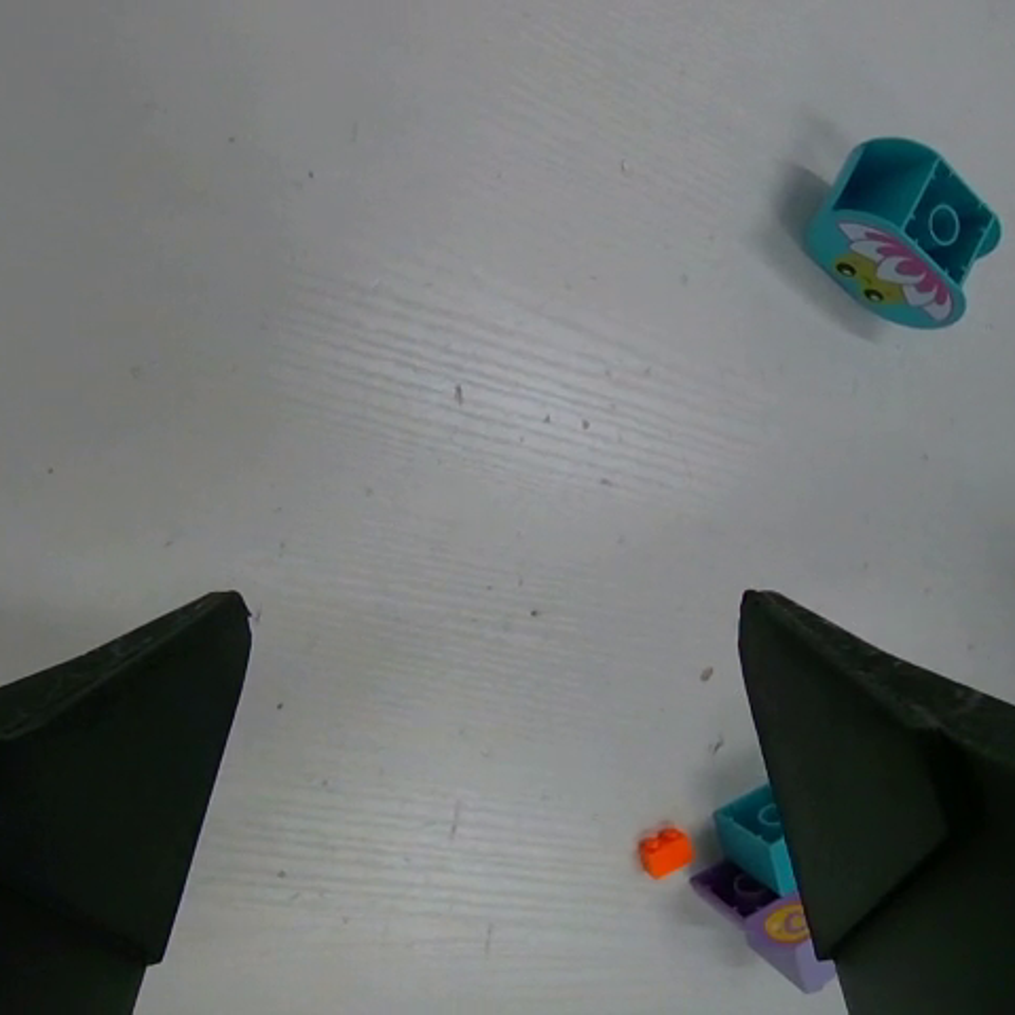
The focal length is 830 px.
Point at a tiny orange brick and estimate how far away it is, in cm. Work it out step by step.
Position in the image: (665, 851)
Edge pixels: (639, 864), (690, 839)
Span in the image = √((690 − 639)² + (864 − 839)²) = 57 px
True span ≈ 2.0 cm
Depth = focal length × true span / span in the image = 830 × 2.0 / 57 = 29.1 cm
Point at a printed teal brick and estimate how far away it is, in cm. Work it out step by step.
Position in the image: (906, 229)
Edge pixels: (832, 192), (972, 270)
Span in the image = √((972 − 832)² + (270 − 192)²) = 160 px
True span ≈ 5.3 cm
Depth = focal length × true span / span in the image = 830 × 5.3 / 160 = 27.5 cm
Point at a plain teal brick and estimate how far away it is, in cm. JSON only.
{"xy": [760, 825], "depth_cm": 28.3}
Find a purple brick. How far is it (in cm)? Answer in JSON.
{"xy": [779, 923], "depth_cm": 27.0}
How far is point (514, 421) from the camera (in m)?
0.26
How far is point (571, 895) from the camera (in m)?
0.28
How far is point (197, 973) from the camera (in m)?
0.23
